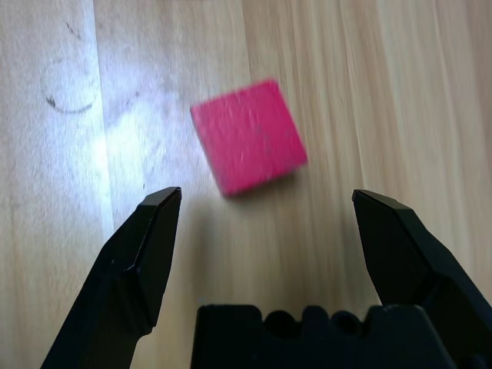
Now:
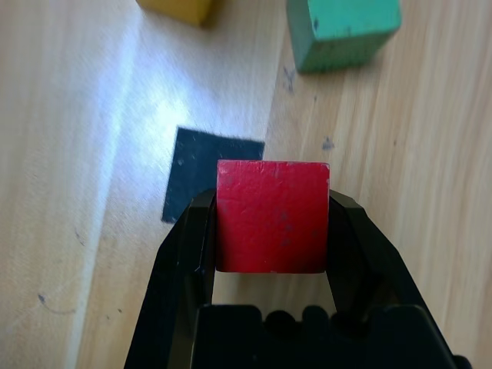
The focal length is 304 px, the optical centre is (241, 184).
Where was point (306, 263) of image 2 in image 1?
moved
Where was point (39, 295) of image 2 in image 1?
[45, 101]
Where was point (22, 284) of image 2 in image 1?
[23, 95]
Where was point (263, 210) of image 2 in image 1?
moved
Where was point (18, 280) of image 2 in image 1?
[17, 91]
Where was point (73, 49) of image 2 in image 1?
out of view
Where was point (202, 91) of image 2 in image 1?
out of view
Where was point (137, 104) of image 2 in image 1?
out of view
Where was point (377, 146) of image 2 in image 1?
out of view
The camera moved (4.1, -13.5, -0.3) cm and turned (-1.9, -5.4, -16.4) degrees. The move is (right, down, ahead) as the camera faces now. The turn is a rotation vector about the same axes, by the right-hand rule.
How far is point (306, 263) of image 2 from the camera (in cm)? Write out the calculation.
In image 1: it moved, so can't triangulate
Depth by eye ≈ 11.7 cm
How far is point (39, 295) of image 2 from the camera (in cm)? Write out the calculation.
In image 1: (45, 101)
Lens distortion: small
Without the rotation = (45, 101) rotated by (1.9, 5.4, 16.4) degrees = (112, 48)
Disparity in y = 48 − 295 = -247 px
Pixels from centre = 48 − 184 = -136 px
Depth = (focal length × move down − pixels from centre × move ahead) / disparity = (304 × (-13.5) − (-136) × (-0.3)) / (-247) = (-4104 − 40.8) / (-247) = -4144.8 / (-247) = 16.8 cm
